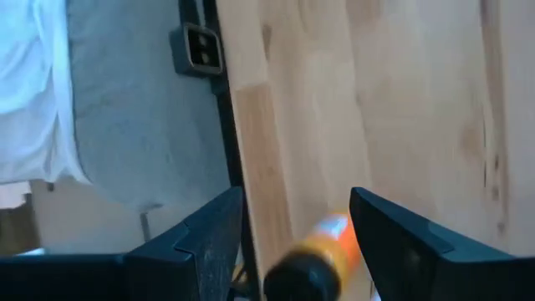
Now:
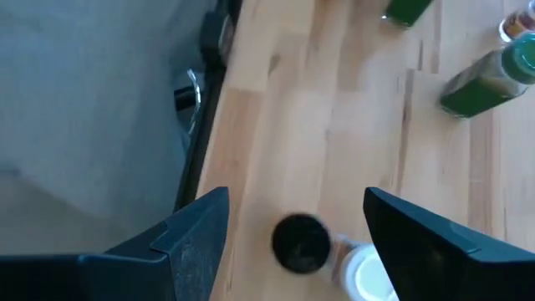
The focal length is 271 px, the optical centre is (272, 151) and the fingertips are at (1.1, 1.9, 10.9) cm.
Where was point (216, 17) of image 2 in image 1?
[179, 35]
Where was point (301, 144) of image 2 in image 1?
[329, 124]
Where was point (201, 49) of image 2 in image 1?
[186, 74]
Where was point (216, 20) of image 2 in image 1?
[180, 39]
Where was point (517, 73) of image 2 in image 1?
out of view
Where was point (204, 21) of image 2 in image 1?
[171, 44]
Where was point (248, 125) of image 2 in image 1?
[267, 125]
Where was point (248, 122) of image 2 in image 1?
[266, 121]
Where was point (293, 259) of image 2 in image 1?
out of view
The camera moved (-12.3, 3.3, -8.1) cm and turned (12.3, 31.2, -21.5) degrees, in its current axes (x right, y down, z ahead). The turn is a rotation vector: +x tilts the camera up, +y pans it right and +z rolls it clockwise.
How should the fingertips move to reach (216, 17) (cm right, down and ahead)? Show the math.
In image 1: (179, 35)
Lens distortion: small
With the camera's turn undone = (179, 35) rotated by (-12.3, -31.2, 21.5) degrees = (40, 7)
Disparity in x = 40 - 216 = -176 px
Pixels from centre = 40 - 272 = -232 px
Depth = (focal length · move right - pixels from centre · move ahead) / disparity = (271 · (-12.3) - (-232) · (-8.1)) / (-176) = (-3333.3 - 1879.2) / (-176) = -5212.5 / (-176) = 29.6 cm
Right of the camera ≈ -6.2 cm
Down from the camera ≈ -14.8 cm
Offset = (right, down, depth) - fingertips = (-6.2, -14.8, 29.6) - (1.1, 1.9, 10.9) = (-7.3, -16.7, 18.7) cm
If I closed now, would that point be between the fingertips? no
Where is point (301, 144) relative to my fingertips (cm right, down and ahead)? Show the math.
In image 1: (329, 124)
Lens distortion: small
With the camera's turn undone = (329, 124) rotated by (-12.3, -31.2, 21.5) degrees = (175, 177)
Disparity in x = 175 - 301 = -126 px
Pixels from centre = 175 - 272 = -97 px
Depth = (focal length · move right - pixels from centre · move ahead) / disparity = (271 · (-12.3) - (-97) · (-8.1)) / (-126) = (-3333.3 - 785.7) / (-126) = -4119 / (-126) = 32.7 cm
Right of the camera = (x - centre x) · depth / focal length = (301 - 272) · 32.7 / 271 = 3.5 cm
Down from the camera = (y - centre y) · depth / focal length = (144 - 151) · 32.7 / 271 = -0.8 cm
Offset = (right, down, depth) - fingertips = (3.5, -0.8, 32.7) - (1.1, 1.9, 10.9) = (2.4, -2.7, 21.8) cm
If I closed now, would that point be between the fingertips? no
